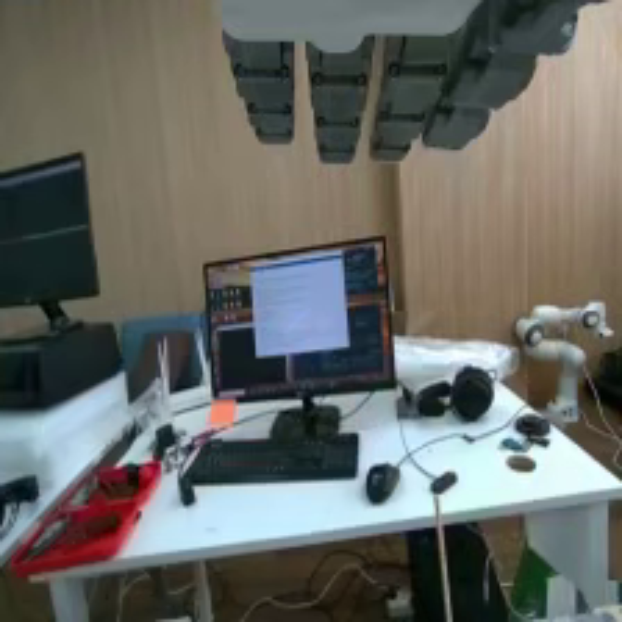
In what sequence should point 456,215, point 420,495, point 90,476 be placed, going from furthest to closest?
point 456,215 > point 90,476 > point 420,495

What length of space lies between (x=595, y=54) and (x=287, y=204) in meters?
2.236

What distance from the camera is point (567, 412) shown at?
2.511m

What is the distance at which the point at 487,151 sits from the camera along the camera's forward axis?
249.8 centimetres

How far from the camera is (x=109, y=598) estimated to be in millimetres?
1666

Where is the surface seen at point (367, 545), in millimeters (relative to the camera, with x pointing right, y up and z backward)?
(251, -844, -1797)

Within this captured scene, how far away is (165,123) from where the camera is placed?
2667mm

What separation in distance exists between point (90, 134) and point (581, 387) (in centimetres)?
391.2

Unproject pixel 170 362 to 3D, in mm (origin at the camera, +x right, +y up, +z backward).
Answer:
(-899, -248, -2369)

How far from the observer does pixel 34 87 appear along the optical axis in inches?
104.06

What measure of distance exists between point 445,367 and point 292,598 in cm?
104.4

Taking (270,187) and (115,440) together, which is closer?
(115,440)

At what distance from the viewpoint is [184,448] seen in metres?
1.090

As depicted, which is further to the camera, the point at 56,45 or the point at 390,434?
the point at 56,45

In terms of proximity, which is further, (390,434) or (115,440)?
(115,440)

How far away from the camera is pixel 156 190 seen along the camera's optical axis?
2715 mm

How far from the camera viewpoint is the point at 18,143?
267.7 cm

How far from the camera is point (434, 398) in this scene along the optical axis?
1.075 meters

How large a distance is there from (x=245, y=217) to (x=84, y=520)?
2.077m

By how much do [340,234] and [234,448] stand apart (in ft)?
6.184

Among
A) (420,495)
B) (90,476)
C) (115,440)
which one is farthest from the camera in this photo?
(115,440)

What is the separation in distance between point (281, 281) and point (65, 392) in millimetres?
681

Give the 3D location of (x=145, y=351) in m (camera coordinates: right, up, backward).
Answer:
(-1.163, -0.216, -2.607)
